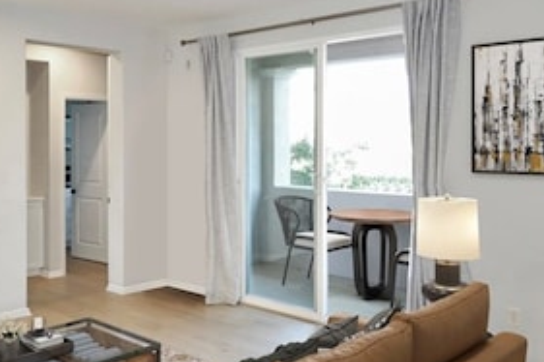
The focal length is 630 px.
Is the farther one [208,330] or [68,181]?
[68,181]

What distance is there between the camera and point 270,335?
193 inches

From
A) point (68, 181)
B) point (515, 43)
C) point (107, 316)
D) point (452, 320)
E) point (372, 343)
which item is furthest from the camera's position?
point (68, 181)

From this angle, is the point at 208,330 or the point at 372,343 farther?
the point at 208,330

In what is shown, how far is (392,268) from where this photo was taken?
5905 mm

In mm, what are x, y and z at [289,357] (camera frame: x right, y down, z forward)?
(50, 606, 2213)

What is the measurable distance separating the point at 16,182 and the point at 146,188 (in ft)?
4.82

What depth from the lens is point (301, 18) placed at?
5256mm

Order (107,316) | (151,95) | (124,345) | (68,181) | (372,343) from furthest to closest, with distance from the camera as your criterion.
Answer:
(68,181) → (151,95) → (107,316) → (124,345) → (372,343)

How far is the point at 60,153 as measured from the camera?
6.82 metres

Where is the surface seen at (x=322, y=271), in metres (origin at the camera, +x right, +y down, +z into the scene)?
(0.39, 0.75, 5.34)

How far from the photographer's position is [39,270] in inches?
269

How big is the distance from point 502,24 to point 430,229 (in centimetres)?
171

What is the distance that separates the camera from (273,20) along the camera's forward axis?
17.9 feet

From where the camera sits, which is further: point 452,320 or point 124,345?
point 124,345

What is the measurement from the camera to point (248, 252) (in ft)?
19.2

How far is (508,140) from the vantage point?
14.1 ft

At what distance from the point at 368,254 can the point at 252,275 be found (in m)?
1.10

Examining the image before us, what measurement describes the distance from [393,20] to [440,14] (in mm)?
408

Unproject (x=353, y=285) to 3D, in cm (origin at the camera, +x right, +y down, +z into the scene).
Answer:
(76, 102, 640)

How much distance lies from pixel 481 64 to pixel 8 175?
11.8ft

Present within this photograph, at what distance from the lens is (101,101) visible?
725 centimetres

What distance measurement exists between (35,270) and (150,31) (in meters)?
2.96
